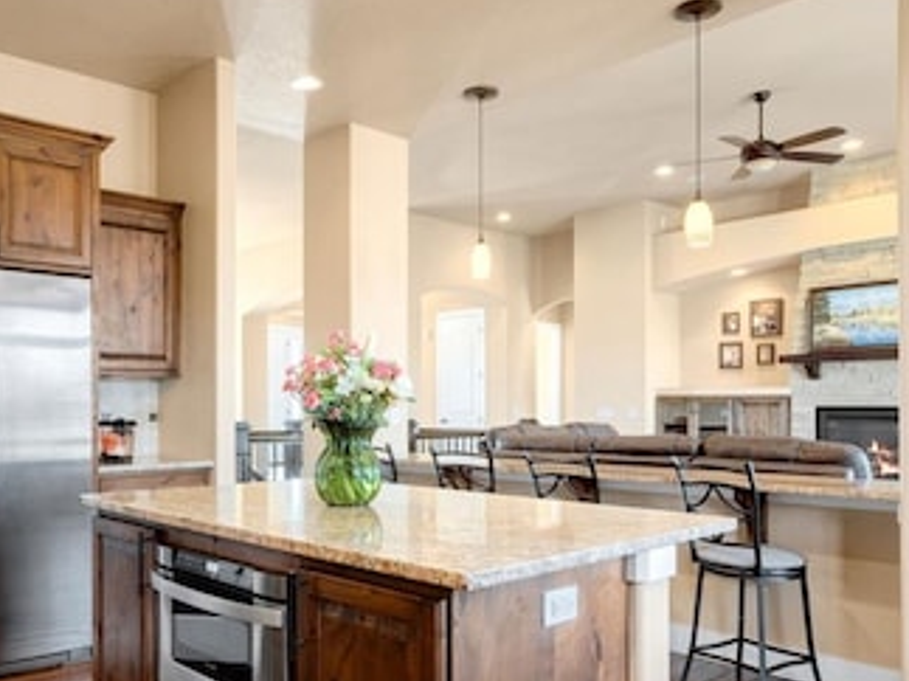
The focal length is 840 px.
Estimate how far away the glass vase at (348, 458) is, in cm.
259.4
